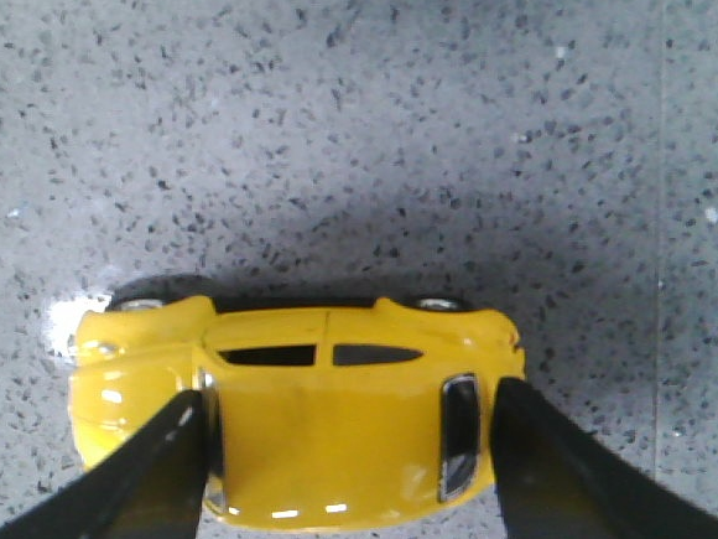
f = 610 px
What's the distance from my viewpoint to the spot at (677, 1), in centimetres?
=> Looking through the camera, the spot at (677, 1) is about 14.4cm away.
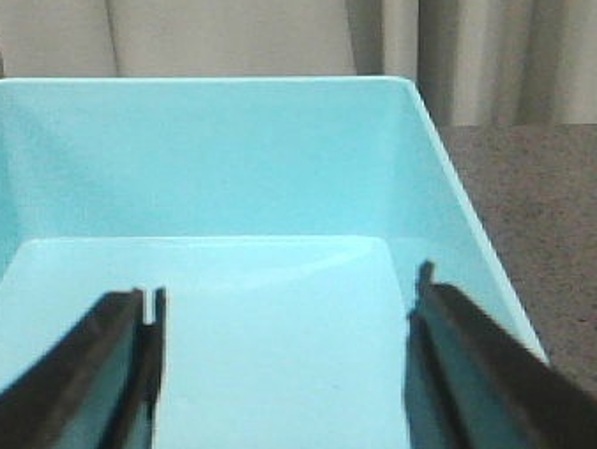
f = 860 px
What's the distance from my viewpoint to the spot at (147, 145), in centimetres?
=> Looking through the camera, the spot at (147, 145) is about 49.4cm away.
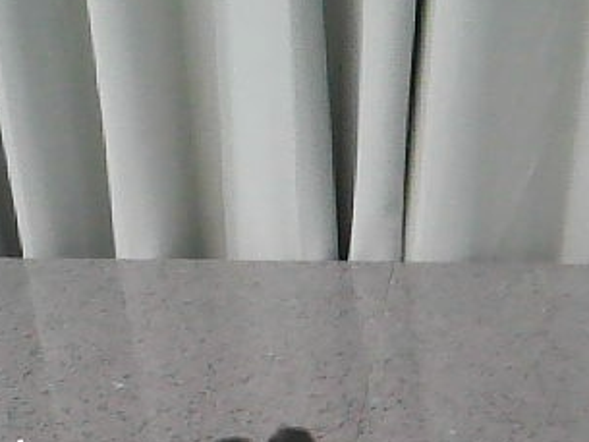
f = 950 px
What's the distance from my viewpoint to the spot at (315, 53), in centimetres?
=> Looking through the camera, the spot at (315, 53) is about 69.7cm away.
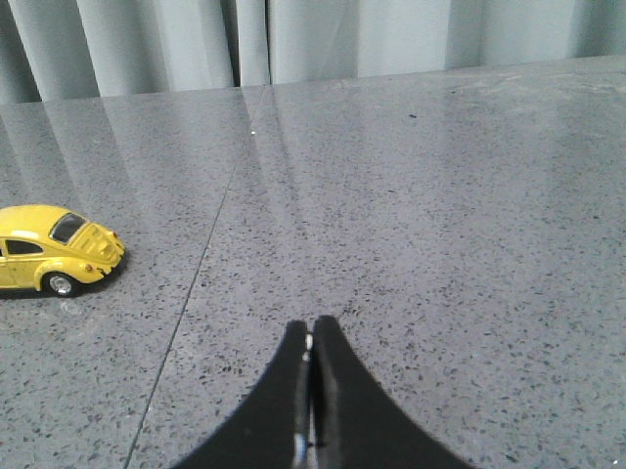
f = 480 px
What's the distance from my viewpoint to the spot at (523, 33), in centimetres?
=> Looking through the camera, the spot at (523, 33) is about 65.7cm away.
